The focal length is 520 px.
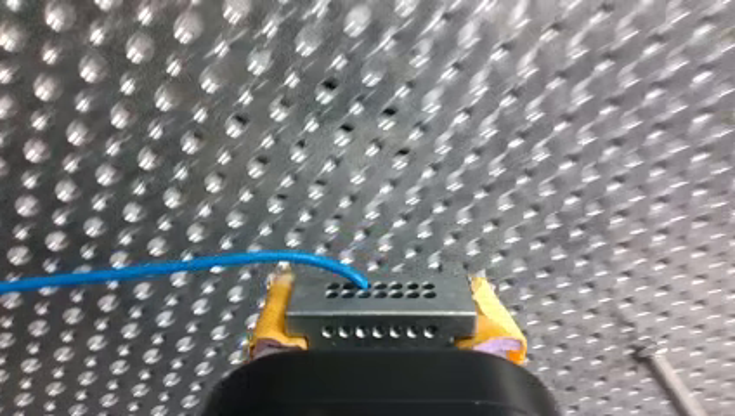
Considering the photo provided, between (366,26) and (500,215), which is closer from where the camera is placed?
(366,26)

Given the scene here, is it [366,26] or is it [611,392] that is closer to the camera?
[366,26]

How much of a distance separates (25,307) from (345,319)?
0.22 meters

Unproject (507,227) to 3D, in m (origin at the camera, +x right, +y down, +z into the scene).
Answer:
(0.067, 0.003, 0.256)

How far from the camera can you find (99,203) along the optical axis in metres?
0.23

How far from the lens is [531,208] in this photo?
0.25 m

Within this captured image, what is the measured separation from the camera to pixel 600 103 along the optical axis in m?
0.22

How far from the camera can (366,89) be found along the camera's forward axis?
213 mm

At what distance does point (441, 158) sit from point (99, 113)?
0.468ft

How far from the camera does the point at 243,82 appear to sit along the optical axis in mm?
207

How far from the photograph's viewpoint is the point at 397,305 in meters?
0.11

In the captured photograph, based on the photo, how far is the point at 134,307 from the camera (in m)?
0.27

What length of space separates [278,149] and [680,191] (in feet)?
0.63

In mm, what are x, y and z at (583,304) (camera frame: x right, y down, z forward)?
(118, 45, 289)

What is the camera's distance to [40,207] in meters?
0.23

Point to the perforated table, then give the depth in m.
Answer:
(520, 130), 0.229 m

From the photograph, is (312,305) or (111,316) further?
(111,316)

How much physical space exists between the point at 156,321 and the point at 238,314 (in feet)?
0.14
